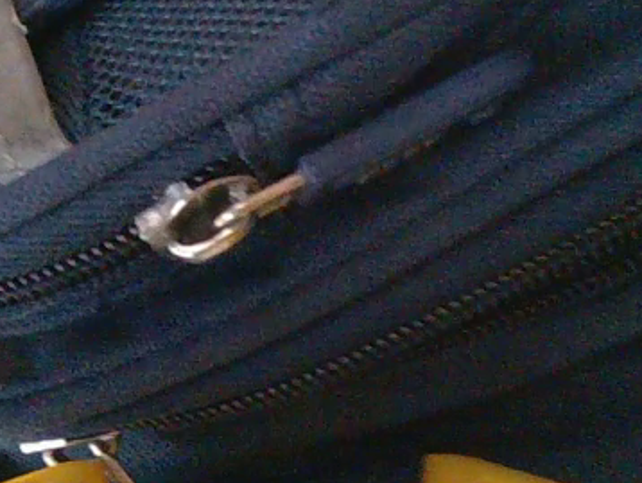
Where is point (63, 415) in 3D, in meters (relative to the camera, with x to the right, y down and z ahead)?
(-0.034, 0.023, 0.090)

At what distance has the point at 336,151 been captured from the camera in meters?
0.08

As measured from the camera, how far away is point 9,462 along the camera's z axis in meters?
0.10

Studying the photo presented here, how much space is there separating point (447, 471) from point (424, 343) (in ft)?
0.06

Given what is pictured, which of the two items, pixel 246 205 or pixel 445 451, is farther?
pixel 445 451

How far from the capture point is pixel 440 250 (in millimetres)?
87

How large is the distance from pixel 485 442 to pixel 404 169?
0.05m

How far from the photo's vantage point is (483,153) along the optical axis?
8.5 cm

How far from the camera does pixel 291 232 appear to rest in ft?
0.28

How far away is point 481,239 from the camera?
8.8 cm

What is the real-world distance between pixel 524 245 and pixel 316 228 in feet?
0.08

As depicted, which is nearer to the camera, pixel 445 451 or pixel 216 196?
pixel 216 196

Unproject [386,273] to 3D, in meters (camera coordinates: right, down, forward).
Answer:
(0.008, 0.004, 0.087)

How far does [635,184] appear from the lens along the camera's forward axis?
0.09 meters

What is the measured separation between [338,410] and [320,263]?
26 mm

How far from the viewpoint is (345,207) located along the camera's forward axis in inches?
3.38

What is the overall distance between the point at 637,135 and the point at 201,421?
0.215 ft

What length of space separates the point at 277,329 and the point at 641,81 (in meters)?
0.05

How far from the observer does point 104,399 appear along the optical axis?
3.51 inches

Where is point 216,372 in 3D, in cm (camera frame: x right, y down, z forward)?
(-1.4, 1.7, 9.1)

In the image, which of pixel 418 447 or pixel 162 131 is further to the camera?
pixel 418 447
